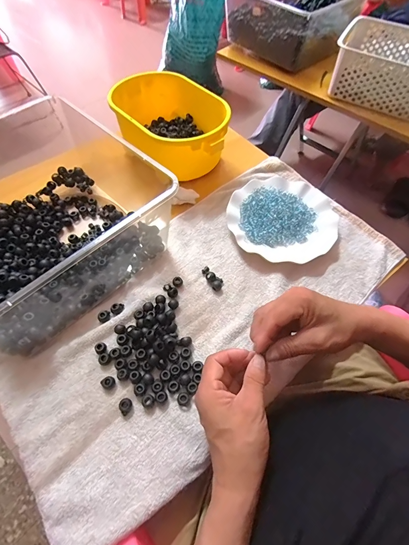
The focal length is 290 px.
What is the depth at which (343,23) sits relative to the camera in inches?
35.98

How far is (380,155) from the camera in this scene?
1329 millimetres

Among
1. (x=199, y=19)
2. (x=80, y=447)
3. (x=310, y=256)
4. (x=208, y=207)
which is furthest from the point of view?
(x=199, y=19)

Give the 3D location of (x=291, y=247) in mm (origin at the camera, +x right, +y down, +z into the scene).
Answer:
(145, -41, 483)

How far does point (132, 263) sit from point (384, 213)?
3.889ft

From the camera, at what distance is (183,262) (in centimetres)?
46.9

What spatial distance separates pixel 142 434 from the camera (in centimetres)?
34.2

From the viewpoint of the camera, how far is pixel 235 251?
0.475 meters

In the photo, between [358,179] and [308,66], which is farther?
[358,179]

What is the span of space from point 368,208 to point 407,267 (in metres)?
0.290

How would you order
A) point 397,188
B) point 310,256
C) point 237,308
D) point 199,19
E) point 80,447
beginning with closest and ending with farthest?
point 80,447 < point 237,308 < point 310,256 < point 397,188 < point 199,19

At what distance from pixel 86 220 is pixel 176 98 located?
321mm

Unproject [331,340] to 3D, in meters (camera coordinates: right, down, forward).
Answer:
(0.135, 0.072, 0.308)

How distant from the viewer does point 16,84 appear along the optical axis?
62.79 inches

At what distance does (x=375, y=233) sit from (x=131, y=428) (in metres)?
0.491

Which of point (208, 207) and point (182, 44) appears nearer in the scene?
point (208, 207)

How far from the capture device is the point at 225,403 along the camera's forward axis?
0.287 m

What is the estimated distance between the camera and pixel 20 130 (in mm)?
1429

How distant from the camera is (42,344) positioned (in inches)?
14.93

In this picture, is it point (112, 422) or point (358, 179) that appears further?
point (358, 179)

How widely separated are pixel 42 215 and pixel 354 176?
1.353m

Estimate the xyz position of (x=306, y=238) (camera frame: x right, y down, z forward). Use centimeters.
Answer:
(17.1, -5.7, 48.8)

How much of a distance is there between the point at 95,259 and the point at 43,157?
1.429m
